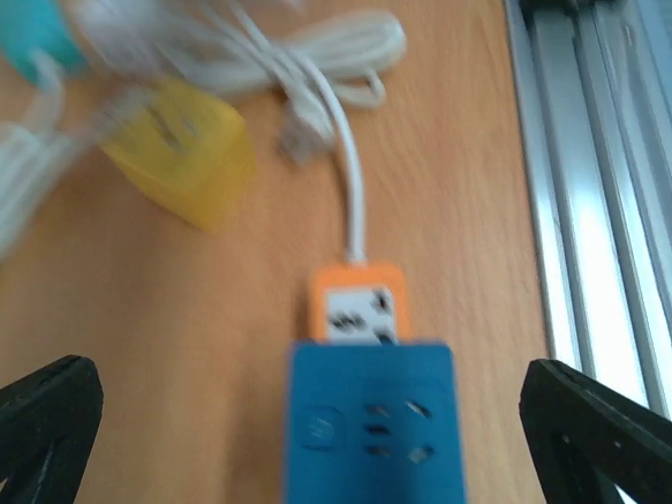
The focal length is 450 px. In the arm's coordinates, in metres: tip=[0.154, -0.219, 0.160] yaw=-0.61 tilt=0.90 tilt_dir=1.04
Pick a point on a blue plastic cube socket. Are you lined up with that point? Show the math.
Blue plastic cube socket: at (374, 428)
Where the gripper would land if lowered vertically: (330, 405)
Gap right in the picture: about 0.015 m
Gap up in the picture: about -0.007 m
Picture right, in the arm's axes = (cos(yaw), sin(yaw)) = (cos(-0.61), sin(-0.61)) = (0.820, -0.573)
Picture up, in the arm's axes = (-sin(yaw), cos(yaw)) = (0.573, 0.820)
Move = gap right * picture right + gap up * picture up = 0.015 * (0.820, -0.573) + (-0.007) * (0.573, 0.820) = (0.008, -0.014) m
Target = tip + move = (0.154, -0.219) + (0.008, -0.014) = (0.162, -0.233) m
Distance to move = sqrt(0.008^2 + (-0.014)^2) = 0.016 m
Lined up (within 0.02 m)? 0.016 < 0.02, so yes
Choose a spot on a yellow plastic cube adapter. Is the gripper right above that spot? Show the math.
Yellow plastic cube adapter: at (185, 149)
Where the gripper would land if lowered vertically: (330, 405)
Gap right in the picture: about -0.081 m
Gap up in the picture: about 0.134 m
Picture right, in the arm's axes = (cos(yaw), sin(yaw)) = (cos(-0.61), sin(-0.61)) = (0.820, -0.573)
Picture up, in the arm's axes = (-sin(yaw), cos(yaw)) = (0.573, 0.820)
Move = gap right * picture right + gap up * picture up = -0.081 * (0.820, -0.573) + 0.134 * (0.573, 0.820) = (0.010, 0.156) m
Target = tip + move = (0.154, -0.219) + (0.010, 0.156) = (0.164, -0.063) m
Distance to move = sqrt(0.010^2 + 0.156^2) = 0.156 m
Lined up (within 0.02 m)? 0.156 >= 0.02, so no
